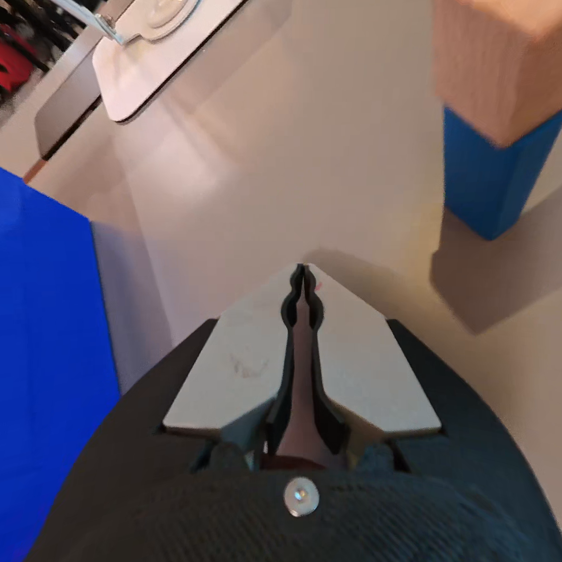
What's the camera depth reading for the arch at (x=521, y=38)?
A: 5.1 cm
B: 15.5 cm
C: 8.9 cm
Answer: A
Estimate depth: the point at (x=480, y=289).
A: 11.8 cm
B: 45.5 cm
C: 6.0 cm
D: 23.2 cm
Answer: A
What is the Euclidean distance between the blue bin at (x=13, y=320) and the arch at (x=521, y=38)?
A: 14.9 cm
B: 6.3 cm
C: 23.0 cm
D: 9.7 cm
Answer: C
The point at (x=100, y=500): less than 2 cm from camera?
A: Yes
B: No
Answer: B
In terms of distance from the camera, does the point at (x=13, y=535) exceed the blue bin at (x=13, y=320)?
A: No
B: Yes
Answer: A
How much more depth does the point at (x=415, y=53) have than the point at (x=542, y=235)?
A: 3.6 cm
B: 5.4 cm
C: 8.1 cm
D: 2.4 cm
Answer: B
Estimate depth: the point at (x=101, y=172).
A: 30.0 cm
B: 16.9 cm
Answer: A
